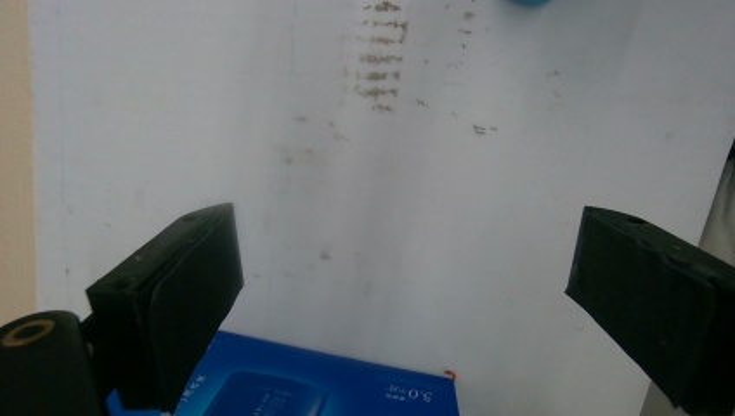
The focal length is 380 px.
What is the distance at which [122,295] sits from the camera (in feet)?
0.20

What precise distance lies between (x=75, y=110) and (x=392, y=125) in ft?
0.80

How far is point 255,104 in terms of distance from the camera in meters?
0.27

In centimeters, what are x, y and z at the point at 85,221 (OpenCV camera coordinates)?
(-22.6, 1.1, 30.0)

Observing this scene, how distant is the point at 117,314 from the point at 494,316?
263 mm

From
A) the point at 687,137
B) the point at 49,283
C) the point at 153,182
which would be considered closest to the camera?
the point at 687,137

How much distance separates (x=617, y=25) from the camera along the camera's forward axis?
237mm

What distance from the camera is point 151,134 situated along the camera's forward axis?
282 millimetres

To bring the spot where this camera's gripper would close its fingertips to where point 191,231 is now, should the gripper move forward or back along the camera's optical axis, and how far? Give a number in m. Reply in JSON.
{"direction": "back", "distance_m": 0.033}

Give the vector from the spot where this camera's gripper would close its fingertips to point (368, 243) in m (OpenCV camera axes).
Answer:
(-0.009, 0.020, 0.165)

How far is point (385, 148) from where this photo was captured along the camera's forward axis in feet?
0.87

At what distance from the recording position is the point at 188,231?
0.08 m

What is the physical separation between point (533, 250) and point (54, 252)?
379mm

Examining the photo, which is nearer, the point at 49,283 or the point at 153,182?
the point at 153,182

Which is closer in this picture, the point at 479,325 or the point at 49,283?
the point at 479,325

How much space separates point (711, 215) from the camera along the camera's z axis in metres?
0.26

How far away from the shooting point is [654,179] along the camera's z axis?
25.1cm

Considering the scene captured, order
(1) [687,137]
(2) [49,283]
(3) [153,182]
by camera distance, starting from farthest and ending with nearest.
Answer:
(2) [49,283] → (3) [153,182] → (1) [687,137]

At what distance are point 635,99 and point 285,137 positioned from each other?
9.34 inches

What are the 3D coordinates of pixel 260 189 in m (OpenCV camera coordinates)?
(-0.078, -0.013, 0.280)

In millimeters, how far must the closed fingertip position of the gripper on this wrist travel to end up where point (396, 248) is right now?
166

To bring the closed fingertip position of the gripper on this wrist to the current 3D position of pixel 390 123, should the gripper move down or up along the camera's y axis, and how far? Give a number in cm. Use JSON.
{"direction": "up", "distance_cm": 6.5}

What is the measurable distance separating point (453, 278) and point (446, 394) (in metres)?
0.08

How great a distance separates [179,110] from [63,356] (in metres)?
0.26

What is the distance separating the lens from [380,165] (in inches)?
10.53

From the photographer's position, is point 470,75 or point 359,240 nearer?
point 470,75

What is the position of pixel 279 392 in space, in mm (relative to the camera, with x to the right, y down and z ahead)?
(-58, 125, 251)
